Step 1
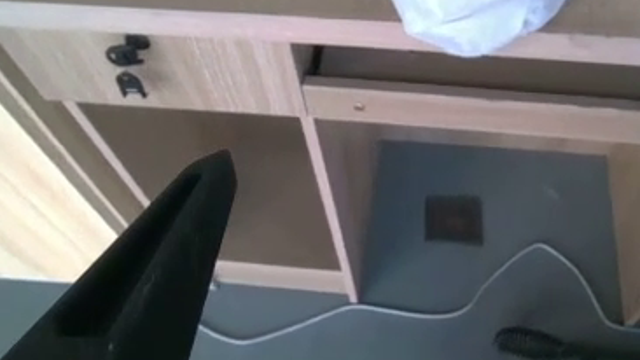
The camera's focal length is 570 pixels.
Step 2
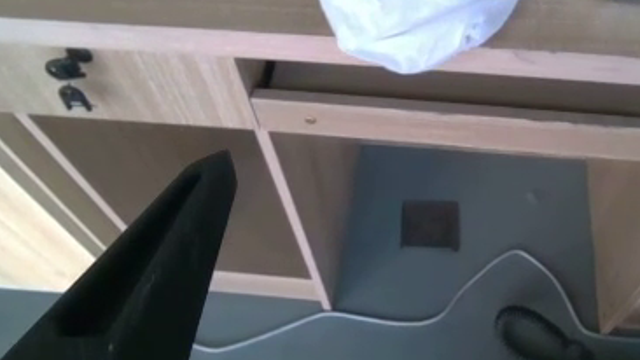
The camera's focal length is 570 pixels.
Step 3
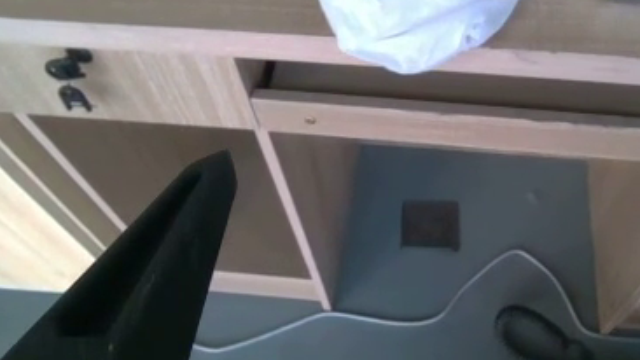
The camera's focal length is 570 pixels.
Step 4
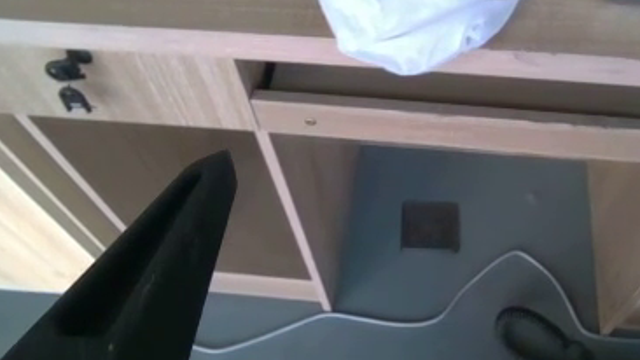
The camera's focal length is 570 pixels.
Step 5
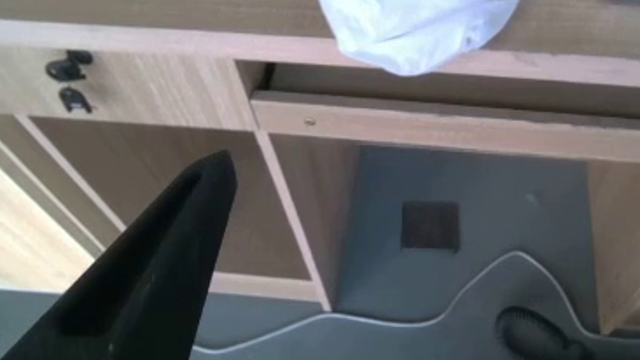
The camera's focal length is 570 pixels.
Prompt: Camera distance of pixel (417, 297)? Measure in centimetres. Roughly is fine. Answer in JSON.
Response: {"estimate_cm": 107}

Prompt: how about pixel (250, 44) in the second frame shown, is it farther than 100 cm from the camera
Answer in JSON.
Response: {"estimate": false}

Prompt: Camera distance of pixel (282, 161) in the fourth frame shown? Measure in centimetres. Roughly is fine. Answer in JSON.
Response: {"estimate_cm": 71}

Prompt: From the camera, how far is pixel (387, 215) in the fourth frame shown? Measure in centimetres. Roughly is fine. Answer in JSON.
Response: {"estimate_cm": 117}

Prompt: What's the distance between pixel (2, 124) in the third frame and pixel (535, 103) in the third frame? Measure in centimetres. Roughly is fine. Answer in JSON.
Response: {"estimate_cm": 59}

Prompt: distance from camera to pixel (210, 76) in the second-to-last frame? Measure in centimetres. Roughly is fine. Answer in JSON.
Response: {"estimate_cm": 55}

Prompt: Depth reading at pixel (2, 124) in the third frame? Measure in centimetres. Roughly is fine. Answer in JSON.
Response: {"estimate_cm": 71}

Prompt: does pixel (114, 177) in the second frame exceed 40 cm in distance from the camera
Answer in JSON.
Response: {"estimate": true}

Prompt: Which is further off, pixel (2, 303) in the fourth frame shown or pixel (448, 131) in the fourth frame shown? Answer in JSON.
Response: {"estimate": "pixel (2, 303) in the fourth frame shown"}

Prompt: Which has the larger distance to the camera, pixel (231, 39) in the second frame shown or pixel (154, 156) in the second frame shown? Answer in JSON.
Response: {"estimate": "pixel (154, 156) in the second frame shown"}

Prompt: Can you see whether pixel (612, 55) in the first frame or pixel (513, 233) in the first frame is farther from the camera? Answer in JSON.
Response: {"estimate": "pixel (513, 233) in the first frame"}

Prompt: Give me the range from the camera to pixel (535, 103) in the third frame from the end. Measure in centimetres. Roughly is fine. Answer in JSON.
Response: {"estimate_cm": 54}

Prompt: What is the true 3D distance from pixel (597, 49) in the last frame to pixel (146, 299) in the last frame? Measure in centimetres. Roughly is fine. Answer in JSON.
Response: {"estimate_cm": 43}

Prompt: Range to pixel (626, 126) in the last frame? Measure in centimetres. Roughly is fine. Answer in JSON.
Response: {"estimate_cm": 51}

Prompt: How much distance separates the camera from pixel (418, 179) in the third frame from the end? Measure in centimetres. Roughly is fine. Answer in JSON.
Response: {"estimate_cm": 121}

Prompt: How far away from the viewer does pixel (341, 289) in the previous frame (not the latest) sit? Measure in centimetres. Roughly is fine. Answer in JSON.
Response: {"estimate_cm": 110}

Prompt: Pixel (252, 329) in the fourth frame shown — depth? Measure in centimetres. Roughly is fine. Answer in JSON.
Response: {"estimate_cm": 108}

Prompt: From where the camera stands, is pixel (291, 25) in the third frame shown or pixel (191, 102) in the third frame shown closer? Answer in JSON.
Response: {"estimate": "pixel (291, 25) in the third frame shown"}

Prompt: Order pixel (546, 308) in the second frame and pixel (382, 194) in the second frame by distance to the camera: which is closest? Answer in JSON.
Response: {"estimate": "pixel (546, 308) in the second frame"}

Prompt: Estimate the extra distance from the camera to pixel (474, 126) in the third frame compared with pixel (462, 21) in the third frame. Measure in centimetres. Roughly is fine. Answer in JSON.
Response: {"estimate_cm": 13}

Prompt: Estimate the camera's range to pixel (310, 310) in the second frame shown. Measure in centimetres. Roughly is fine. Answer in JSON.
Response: {"estimate_cm": 109}

